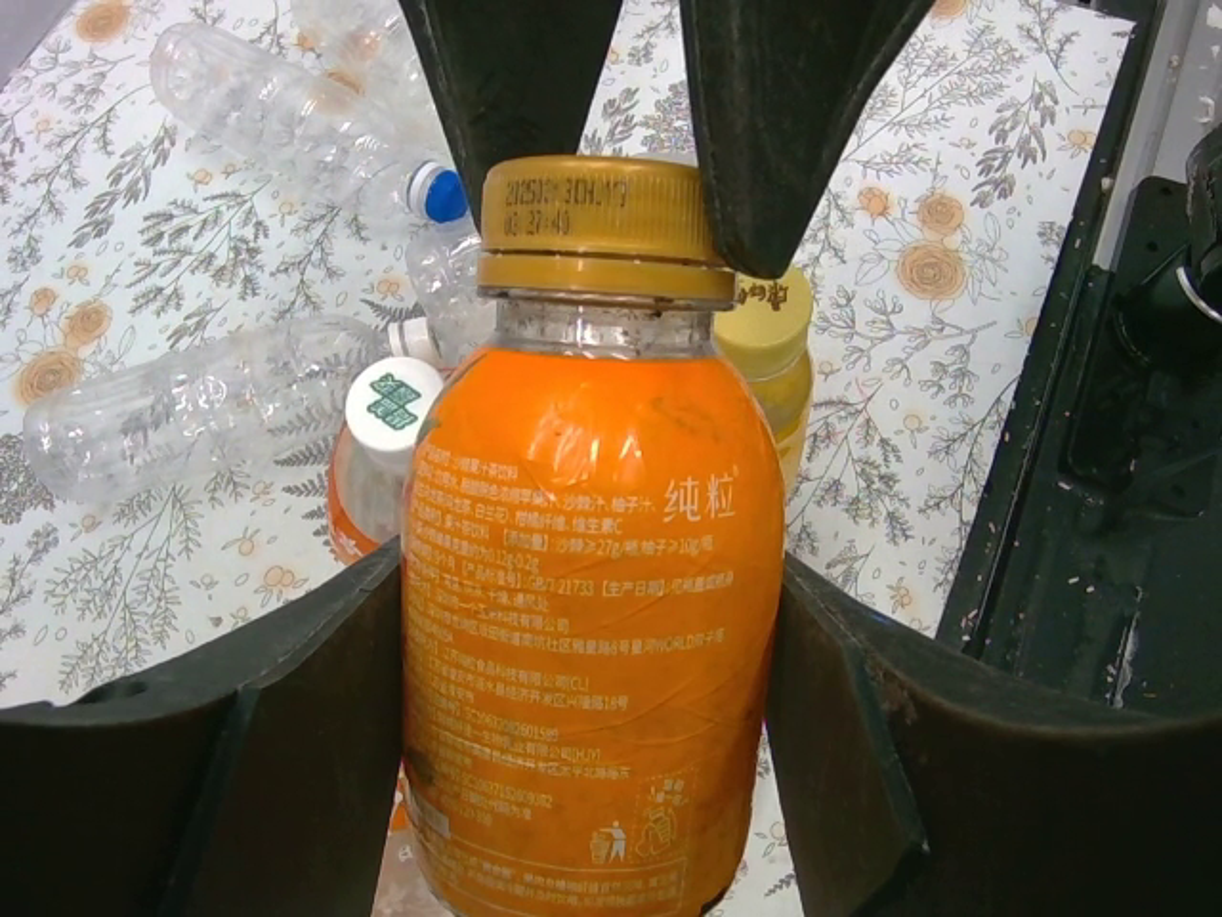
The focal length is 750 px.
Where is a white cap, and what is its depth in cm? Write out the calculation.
Location: (392, 396)
Edge pixels: (367, 454), (409, 357)
Size in pixels = √((409 - 367)² + (454 - 357)²) = 106 px
Real size ≈ 2.9 cm
Depth = focal length × real size / size in pixels = 750 × 2.9 / 106 = 20.5 cm
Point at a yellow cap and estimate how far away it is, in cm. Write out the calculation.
Location: (575, 224)
Edge pixels: (481, 222), (710, 232)
Size in pixels = √((710 - 481)² + (232 - 222)²) = 229 px
Real size ≈ 3.3 cm
Depth = focal length × real size / size in pixels = 750 × 3.3 / 229 = 10.8 cm
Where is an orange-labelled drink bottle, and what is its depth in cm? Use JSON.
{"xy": [592, 545], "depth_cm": 9.5}
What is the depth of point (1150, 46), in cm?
47.6
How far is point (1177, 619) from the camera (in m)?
0.363
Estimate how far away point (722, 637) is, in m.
0.103
